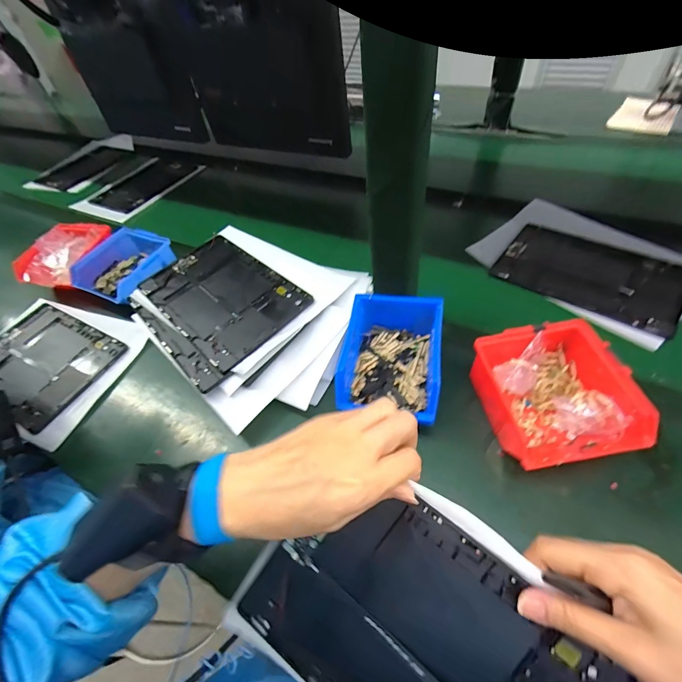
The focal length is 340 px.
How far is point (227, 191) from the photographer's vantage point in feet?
3.189

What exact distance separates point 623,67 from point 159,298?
2734 millimetres

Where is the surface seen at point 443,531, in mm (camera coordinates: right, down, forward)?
(71, 131, 234)

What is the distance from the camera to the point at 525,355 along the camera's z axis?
36.9 cm

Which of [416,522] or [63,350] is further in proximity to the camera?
[63,350]

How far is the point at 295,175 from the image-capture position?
3.605 feet

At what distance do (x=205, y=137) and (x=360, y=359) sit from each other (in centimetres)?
80.5

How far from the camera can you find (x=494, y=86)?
30.41 inches

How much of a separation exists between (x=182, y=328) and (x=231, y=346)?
0.080m

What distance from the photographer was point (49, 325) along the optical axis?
0.564 metres

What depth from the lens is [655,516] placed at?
306 millimetres

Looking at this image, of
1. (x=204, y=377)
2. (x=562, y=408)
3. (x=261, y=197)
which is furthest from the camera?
(x=261, y=197)

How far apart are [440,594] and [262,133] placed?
33.46 inches

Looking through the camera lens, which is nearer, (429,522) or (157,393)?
(429,522)

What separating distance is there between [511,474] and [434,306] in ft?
0.652

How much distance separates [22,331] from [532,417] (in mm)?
754

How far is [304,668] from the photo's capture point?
0.253 m

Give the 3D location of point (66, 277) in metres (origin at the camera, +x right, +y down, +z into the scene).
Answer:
(-0.478, -0.111, 0.594)

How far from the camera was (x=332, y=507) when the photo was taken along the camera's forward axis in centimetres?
20.1

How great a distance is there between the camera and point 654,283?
478mm

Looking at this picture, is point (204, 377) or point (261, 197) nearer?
point (204, 377)

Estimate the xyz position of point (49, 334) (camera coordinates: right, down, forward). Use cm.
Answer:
(-46.9, -1.1, 54.8)

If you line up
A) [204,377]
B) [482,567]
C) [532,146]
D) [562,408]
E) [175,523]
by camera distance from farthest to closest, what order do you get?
[532,146]
[204,377]
[562,408]
[482,567]
[175,523]
